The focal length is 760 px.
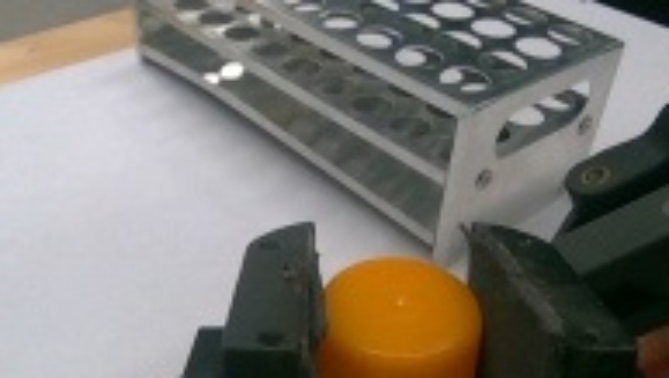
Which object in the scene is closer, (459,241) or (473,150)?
(473,150)

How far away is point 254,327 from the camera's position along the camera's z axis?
78 mm

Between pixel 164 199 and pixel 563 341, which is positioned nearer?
pixel 563 341

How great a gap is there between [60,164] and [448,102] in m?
0.194

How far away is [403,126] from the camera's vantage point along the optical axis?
315 mm

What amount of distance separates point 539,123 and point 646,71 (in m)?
0.199

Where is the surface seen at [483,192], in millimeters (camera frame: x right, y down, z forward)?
(59, 2, 304)

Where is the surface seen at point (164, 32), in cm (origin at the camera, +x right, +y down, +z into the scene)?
(-9.5, -8.6, 43.0)

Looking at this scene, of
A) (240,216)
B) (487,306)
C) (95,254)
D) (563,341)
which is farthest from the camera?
(240,216)

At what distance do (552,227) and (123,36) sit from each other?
1.079 ft

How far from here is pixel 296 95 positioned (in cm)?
35.0

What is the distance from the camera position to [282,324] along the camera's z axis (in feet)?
0.257

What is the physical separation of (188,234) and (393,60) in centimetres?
11.2

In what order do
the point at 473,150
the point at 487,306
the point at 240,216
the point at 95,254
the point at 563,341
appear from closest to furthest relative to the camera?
the point at 563,341
the point at 487,306
the point at 473,150
the point at 95,254
the point at 240,216

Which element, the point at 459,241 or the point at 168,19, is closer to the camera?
the point at 459,241

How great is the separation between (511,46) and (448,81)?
0.129 ft

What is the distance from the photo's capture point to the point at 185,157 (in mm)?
373

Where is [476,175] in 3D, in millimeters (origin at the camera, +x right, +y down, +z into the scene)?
(54, -5, 293)

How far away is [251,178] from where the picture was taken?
0.360 metres

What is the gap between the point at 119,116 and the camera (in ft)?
1.325

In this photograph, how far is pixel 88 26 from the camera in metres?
0.544

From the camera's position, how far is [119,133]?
38.8 centimetres

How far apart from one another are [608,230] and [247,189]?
24.7 cm
